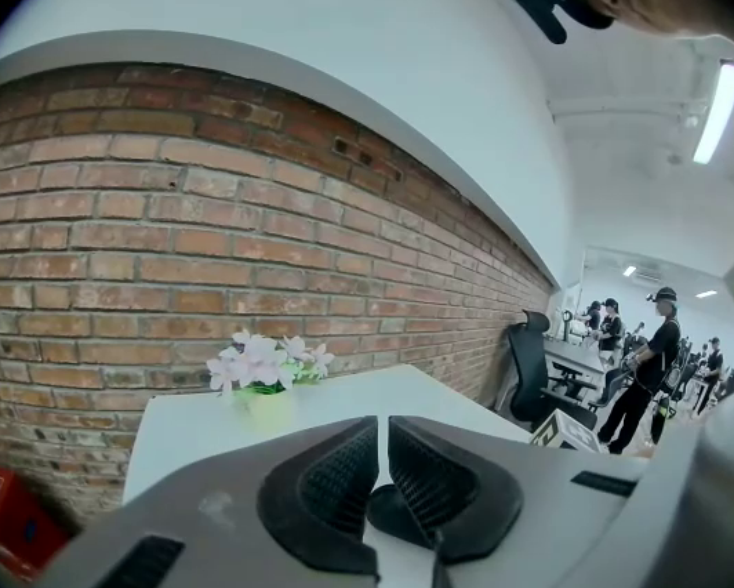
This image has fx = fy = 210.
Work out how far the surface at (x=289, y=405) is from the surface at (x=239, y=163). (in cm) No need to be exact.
50 centimetres.
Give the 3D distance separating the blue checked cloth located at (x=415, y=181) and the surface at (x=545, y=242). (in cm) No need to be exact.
Not found.
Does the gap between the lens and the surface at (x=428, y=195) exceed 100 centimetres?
No.
